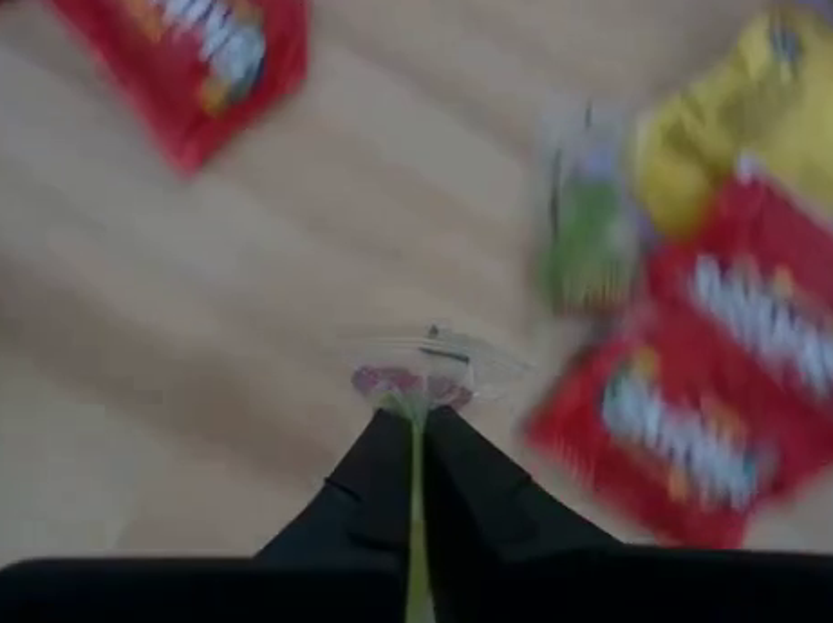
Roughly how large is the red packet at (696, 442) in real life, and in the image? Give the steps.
True span ≈ 7.7 cm
Opposite edges: (583, 360), (776, 500)
Span in pixels = √((776 - 583)² + (500 - 360)²) = 238 px
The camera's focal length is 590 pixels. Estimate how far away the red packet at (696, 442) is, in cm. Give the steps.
Depth = focal length × true span / span in pixels = 590 × 7.7 / 238 = 19.1 cm
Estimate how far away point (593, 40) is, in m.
0.19
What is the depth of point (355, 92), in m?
0.19
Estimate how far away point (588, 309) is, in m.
0.20
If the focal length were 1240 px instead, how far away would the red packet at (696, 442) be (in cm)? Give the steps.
Depth = focal length × true span / span in pixels = 1240 × 7.7 / 238 = 40.1 cm
